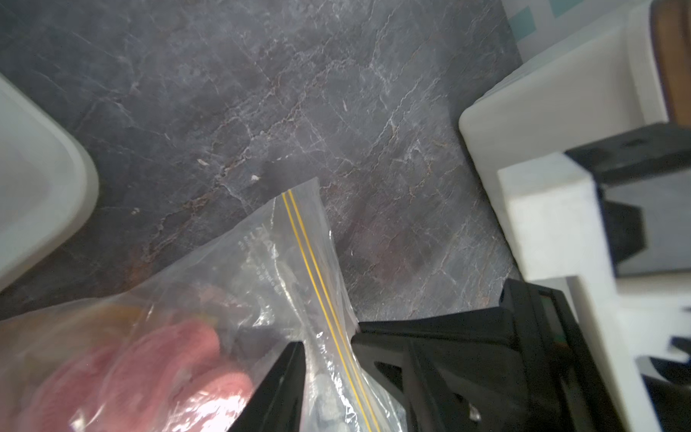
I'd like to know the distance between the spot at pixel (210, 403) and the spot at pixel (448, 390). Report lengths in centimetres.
Best guess: 10.9cm.

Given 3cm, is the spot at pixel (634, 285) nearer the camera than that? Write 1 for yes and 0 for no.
0

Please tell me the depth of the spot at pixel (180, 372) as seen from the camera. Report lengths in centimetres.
Roughly 11.8cm.

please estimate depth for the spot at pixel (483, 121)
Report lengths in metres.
It's about 0.222m away.

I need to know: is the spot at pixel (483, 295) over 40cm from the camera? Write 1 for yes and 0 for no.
0

